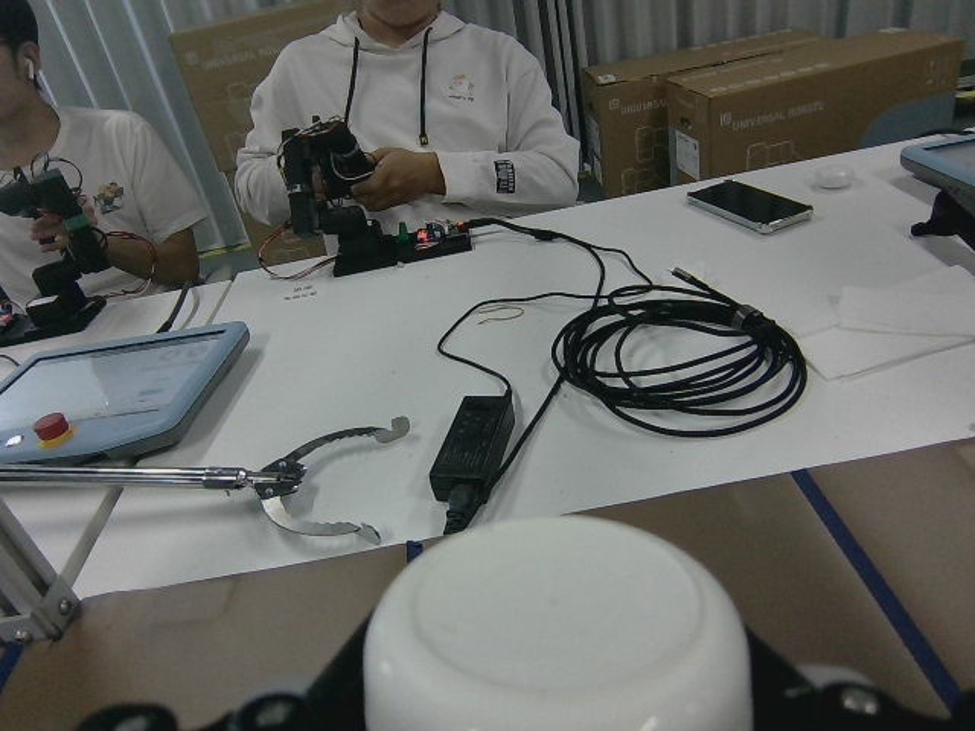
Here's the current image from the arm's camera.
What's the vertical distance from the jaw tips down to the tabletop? I'd estimate 25.8 centimeters.
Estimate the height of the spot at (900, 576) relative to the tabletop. It's 7.6 centimeters up.
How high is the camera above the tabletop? It's 39.4 centimeters up.
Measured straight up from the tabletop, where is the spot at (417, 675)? Its height is 30.4 centimeters.
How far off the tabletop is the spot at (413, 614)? Its height is 30.2 centimeters.
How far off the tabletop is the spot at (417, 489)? It's 0.0 centimeters up.
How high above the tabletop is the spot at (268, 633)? Its height is 7.5 centimeters.
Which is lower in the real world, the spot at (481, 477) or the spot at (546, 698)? The spot at (481, 477) is lower.
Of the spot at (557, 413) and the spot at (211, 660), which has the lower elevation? It's the spot at (557, 413).
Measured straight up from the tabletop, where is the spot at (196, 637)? It's 7.6 centimeters up.
